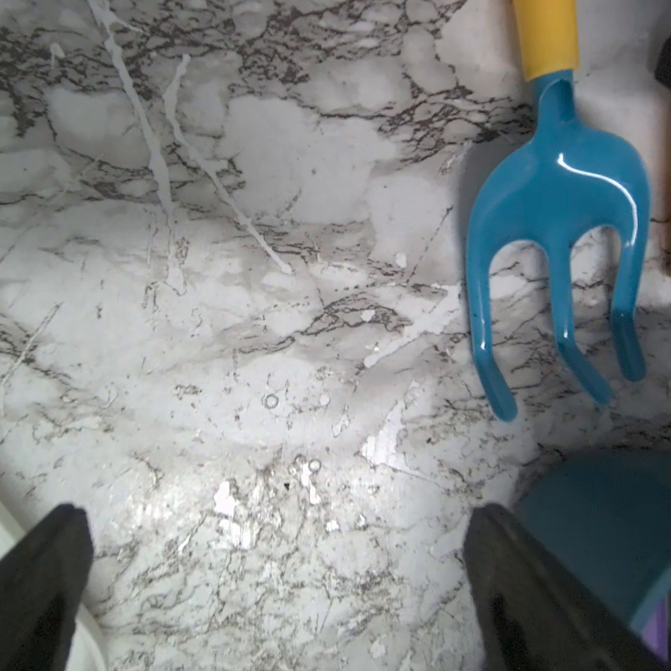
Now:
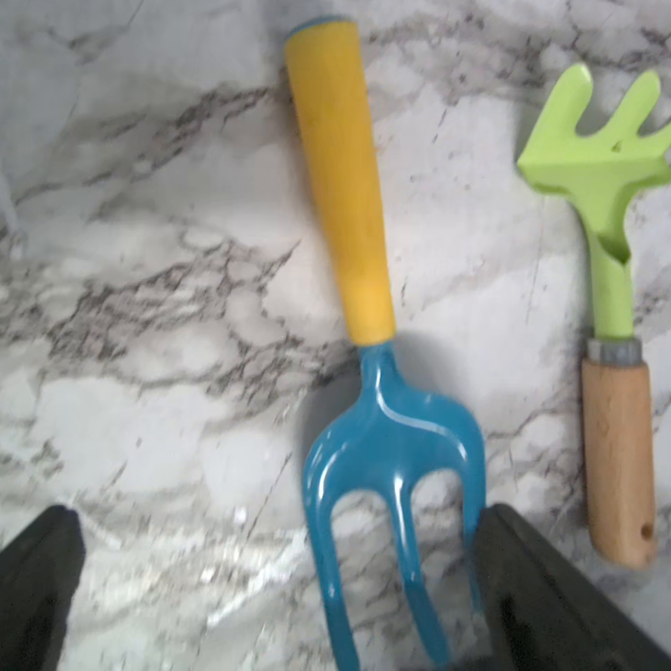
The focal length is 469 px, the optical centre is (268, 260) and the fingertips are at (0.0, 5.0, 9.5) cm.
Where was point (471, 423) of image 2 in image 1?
[640, 176]
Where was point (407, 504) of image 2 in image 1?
[566, 260]
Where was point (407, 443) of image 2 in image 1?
[573, 193]
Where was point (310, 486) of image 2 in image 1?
[470, 232]
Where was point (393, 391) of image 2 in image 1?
[565, 135]
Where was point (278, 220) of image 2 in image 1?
out of view
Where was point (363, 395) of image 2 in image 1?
[534, 136]
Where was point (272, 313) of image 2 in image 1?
[444, 59]
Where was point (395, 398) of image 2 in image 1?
[566, 144]
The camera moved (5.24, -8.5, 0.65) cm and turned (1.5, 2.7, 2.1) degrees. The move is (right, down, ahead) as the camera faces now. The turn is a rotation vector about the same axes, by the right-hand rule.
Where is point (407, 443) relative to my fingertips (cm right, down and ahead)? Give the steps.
Same point in image 1: (573, 193)
Lens distortion: small
Corrected for the turn = (573, 193) rotated by (-1.5, -2.7, -2.1) degrees = (539, 197)
Shift in y = 197 − 443 = -246 px
Pixels from centre = 197 − 260 = -63 px
Depth = (focal length × move down − pixels from centre × move ahead) ÷ shift = (469 × (-8.5) − (-63) × 0.65) ÷ (-246) = (-3986.5 − (-40.95)) ÷ (-246) = -3945.55 ÷ (-246) = 16.0 cm
Right of the camera ≈ 4.7 cm
Down from the camera ≈ 5.9 cm
From the fingertips = (right, down, depth) − fingertips = (4.7, 5.9, 16.0) − (0.0, 5.0, 9.5) = (4.7, 0.9, 6.5) cm
Between the fingers? no
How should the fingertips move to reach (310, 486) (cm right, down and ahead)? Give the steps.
Same point in image 1: (470, 232)
Lens distortion: small
Corrected for the turn = (470, 232) rotated by (-1.5, -2.7, -2.1) degrees = (443, 238)
Shift in y = 238 − 486 = -248 px
Pixels from centre = 238 − 260 = -22 px
Depth = (focal length × move down − pixels from centre × move ahead) ÷ shift = (469 × (-8.5) − (-22) × 0.65) ÷ (-248) = (-3986.5 − (-14.3)) ÷ (-248) = -3972.2 ÷ (-248) = 16.0 cm
Right of the camera ≈ 1.4 cm
Down from the camera ≈ 7.2 cm
From the fingertips = (right, down, depth) − fingertips = (1.4, 7.2, 16.0) − (0.0, 5.0, 9.5) = (1.4, 2.2, 6.5) cm
Between the fingers? no
